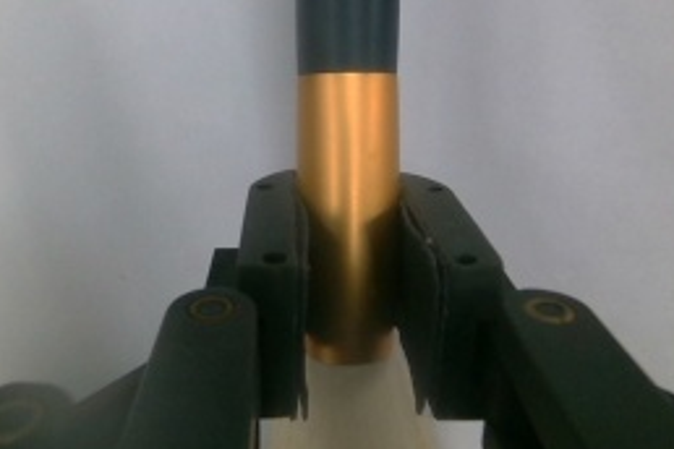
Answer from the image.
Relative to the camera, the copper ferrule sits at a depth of 7.5 cm.
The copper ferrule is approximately 1.2 cm in width.
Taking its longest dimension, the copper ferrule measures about 4.3 cm.
